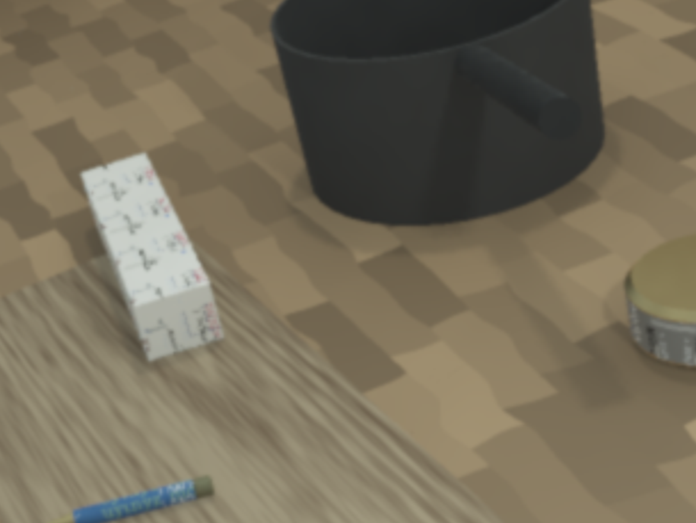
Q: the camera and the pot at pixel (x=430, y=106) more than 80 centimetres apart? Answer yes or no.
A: yes
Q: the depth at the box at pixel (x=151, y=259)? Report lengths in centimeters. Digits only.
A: 102.7
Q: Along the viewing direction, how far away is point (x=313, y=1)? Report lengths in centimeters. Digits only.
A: 117.5
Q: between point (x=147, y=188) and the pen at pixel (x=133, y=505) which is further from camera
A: point (x=147, y=188)
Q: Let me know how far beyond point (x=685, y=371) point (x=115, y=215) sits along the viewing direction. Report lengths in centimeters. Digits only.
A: 18.6
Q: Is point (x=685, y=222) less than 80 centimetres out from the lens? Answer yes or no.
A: no
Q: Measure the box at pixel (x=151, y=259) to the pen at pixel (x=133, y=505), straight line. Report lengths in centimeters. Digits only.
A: 20.3
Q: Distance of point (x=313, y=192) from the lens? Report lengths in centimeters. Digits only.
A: 115.2
